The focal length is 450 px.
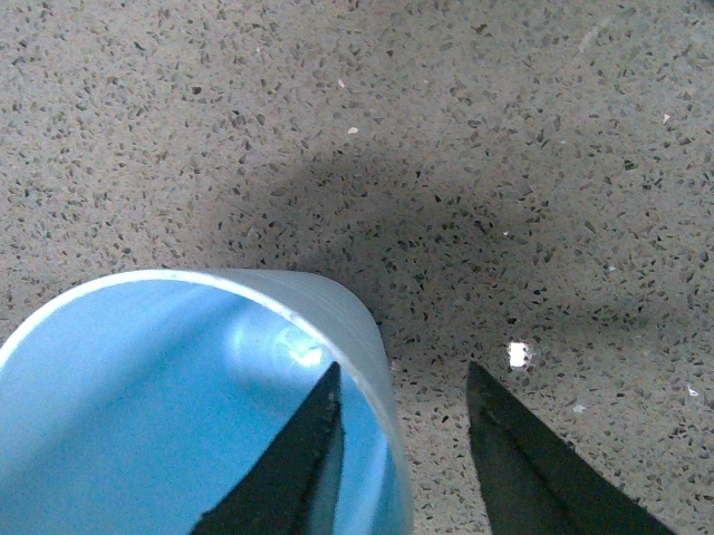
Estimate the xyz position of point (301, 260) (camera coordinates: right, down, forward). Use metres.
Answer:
(-0.018, -0.004, 0.146)

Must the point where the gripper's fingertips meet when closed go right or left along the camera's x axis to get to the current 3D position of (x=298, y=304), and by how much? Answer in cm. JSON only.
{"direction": "left", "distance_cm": 1.7}

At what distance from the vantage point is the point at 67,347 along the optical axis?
0.262ft

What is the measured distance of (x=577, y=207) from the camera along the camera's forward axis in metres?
0.133

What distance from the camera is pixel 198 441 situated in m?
0.124

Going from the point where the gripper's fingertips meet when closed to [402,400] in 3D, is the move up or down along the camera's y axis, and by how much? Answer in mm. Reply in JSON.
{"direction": "down", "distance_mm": 20}

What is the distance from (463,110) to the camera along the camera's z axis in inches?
5.27

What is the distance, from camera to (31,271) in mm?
159

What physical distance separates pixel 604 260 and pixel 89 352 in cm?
13.7

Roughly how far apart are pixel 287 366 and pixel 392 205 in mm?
64

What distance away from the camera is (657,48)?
125 millimetres

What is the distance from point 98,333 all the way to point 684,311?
15.5 centimetres

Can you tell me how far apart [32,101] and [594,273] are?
0.194 meters

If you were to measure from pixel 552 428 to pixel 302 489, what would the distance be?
0.107 meters

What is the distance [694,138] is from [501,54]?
0.198 ft

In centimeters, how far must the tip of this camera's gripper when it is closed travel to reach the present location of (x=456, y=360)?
4.9

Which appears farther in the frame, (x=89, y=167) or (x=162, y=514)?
(x=89, y=167)

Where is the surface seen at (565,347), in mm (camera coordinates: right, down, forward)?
(65, 23, 138)

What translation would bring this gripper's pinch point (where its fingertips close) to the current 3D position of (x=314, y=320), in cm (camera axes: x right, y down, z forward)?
(-1.4, -1.5, -3.3)

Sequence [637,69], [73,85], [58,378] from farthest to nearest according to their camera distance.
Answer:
[73,85] → [637,69] → [58,378]

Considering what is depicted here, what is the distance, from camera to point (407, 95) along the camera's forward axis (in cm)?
13.5

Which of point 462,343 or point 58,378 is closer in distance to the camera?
point 58,378

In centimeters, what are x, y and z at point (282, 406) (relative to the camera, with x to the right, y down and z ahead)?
(-2.5, 4.5, 15.1)

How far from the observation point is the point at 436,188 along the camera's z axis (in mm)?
137

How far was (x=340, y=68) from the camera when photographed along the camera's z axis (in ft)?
0.450

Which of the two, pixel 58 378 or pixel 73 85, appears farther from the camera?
pixel 73 85

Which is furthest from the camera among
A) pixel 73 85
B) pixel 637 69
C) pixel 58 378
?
pixel 73 85
